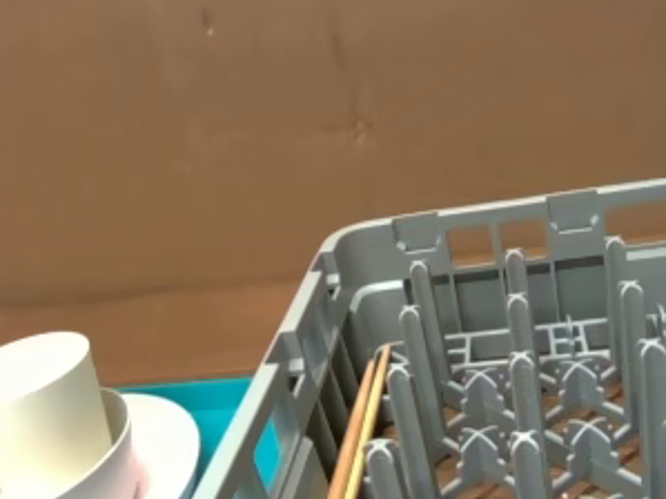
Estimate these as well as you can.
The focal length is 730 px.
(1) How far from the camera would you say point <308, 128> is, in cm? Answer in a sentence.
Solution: Relative to the camera, point <308, 128> sits at a depth of 61.3 centimetres.
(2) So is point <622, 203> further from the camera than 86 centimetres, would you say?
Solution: no
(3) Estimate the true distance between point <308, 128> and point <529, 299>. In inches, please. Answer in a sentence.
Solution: A string stretched from point <308, 128> to point <529, 299> would measure 10.1 inches.
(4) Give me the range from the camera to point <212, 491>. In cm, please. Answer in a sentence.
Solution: The camera is separated from point <212, 491> by 24.6 centimetres.
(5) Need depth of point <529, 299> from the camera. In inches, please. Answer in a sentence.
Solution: Point <529, 299> has a depth from the camera of 17.6 inches.
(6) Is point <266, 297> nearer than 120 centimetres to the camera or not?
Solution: yes
